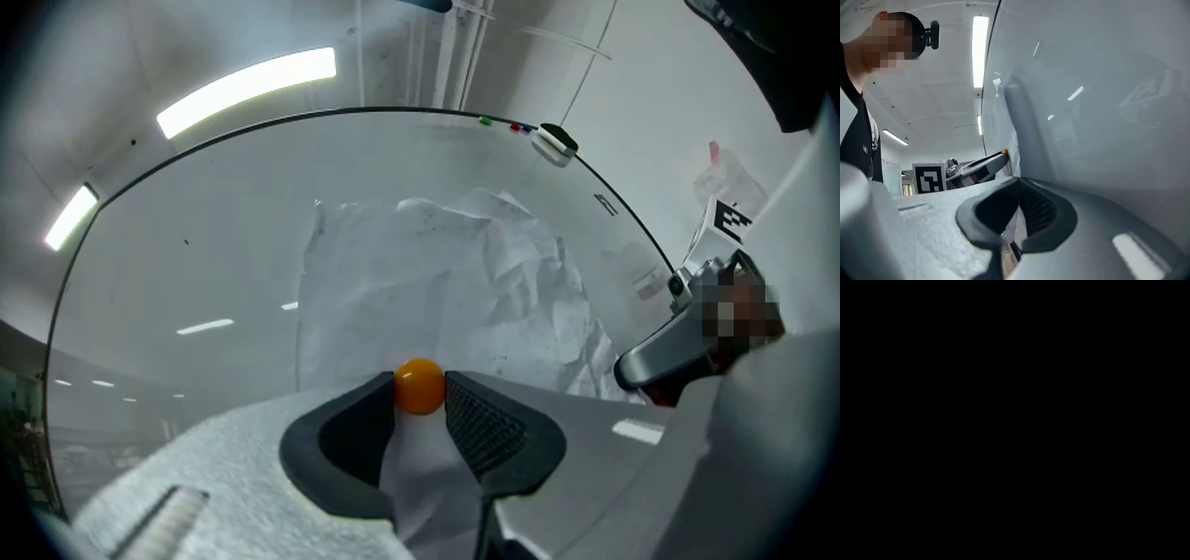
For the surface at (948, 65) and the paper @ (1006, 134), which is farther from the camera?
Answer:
The surface at (948, 65)
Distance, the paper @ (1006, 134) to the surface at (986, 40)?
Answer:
157.7 cm
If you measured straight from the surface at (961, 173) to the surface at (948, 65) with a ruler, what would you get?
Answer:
303.0 cm
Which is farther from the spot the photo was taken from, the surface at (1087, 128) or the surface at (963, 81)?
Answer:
The surface at (963, 81)
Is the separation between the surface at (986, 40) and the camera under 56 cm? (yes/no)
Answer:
No
